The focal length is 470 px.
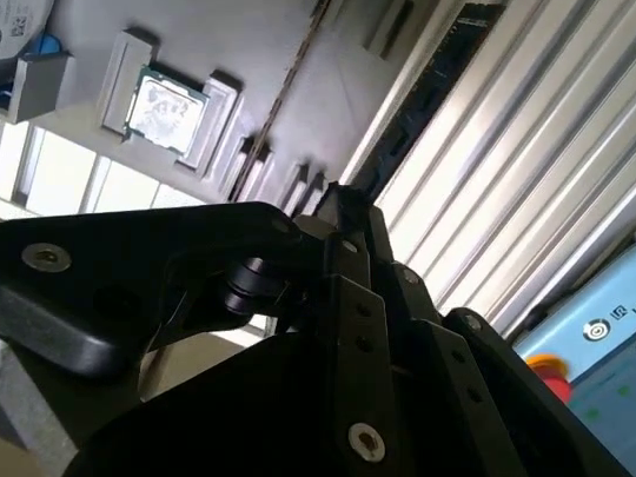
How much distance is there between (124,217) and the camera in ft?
0.293

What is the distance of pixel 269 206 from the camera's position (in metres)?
0.115

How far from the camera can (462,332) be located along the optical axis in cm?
10.9

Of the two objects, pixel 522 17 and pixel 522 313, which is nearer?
pixel 522 17

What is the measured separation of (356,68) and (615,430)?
325 millimetres

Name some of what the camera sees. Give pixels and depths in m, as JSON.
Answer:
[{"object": "ribbed table", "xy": [574, 137], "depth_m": 0.270}]

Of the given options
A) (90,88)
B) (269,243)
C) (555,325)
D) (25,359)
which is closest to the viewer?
(25,359)

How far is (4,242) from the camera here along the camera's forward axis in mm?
72

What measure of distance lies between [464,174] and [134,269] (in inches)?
9.49

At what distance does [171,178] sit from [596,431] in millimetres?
355

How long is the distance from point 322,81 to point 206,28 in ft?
0.214

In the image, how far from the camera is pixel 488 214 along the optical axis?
29.5 centimetres

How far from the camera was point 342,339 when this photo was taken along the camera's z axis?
79 mm

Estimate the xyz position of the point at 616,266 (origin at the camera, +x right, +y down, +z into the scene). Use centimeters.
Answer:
(18.5, 1.8, 27.8)

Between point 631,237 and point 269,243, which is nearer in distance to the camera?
point 269,243

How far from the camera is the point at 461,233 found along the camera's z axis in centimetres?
30.2

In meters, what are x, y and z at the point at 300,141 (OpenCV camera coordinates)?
(-0.010, -0.056, 0.270)

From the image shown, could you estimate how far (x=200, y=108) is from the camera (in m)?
0.252
